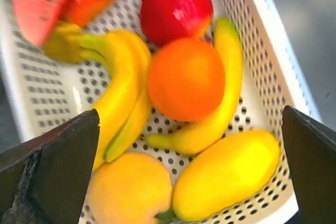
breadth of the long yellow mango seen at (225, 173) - 2.3 inches.
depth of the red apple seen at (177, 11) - 11.9 inches.
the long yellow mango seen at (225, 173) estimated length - 4.5 inches.
